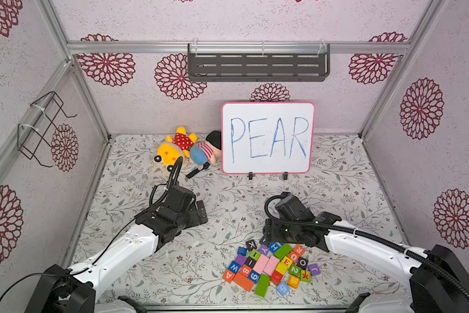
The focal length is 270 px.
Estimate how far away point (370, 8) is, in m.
0.870
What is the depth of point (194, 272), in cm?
85.8
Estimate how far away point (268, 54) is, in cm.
95.2
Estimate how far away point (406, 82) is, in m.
1.015
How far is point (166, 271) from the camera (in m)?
0.860
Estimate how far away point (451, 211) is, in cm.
81.3
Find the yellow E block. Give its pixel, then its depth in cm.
(283, 267), 84.7 cm
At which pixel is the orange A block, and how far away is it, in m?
(228, 276), 0.835 m
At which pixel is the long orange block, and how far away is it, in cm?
(242, 280), 83.4 cm
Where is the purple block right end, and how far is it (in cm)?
(314, 269), 85.1 cm
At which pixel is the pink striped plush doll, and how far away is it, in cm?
(209, 150), 108.8 cm
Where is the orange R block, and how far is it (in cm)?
(298, 251), 88.7 cm
